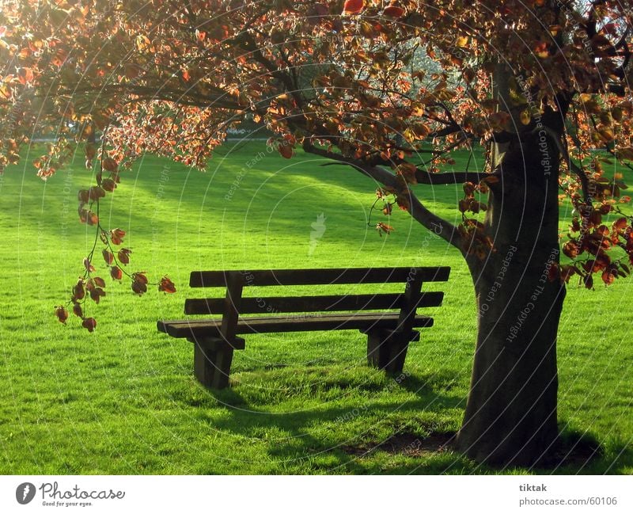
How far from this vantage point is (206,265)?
19.3 metres

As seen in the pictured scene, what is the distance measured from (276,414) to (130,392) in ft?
5.78

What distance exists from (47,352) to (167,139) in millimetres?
3569

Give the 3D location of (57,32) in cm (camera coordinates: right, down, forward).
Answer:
(-194, -168, 654)

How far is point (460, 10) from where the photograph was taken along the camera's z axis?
6.11 meters

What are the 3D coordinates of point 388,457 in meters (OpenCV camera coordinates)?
(0.64, 1.78, 7.75)

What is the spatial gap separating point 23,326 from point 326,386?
5.54 m

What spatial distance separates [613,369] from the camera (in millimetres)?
11109

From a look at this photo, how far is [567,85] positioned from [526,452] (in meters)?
3.28

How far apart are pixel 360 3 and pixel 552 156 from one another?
9.40ft

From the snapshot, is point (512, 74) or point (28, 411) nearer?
point (512, 74)

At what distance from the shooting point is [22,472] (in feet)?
23.5

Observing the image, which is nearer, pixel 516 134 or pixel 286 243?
pixel 516 134

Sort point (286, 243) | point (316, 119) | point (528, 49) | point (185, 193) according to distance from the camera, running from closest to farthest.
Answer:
point (528, 49), point (316, 119), point (286, 243), point (185, 193)

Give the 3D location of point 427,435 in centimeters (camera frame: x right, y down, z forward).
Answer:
(106, 170, 834)

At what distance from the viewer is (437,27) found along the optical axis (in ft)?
21.1

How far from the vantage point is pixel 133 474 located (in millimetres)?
7031

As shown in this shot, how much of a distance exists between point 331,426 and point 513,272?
2295 mm

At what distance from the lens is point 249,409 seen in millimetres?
8906

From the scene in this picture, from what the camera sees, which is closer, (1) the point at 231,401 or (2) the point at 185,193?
(1) the point at 231,401

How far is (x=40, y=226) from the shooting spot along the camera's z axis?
82.8 feet

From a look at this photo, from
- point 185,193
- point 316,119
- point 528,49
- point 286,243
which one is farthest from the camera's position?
point 185,193

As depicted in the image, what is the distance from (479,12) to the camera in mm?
6418
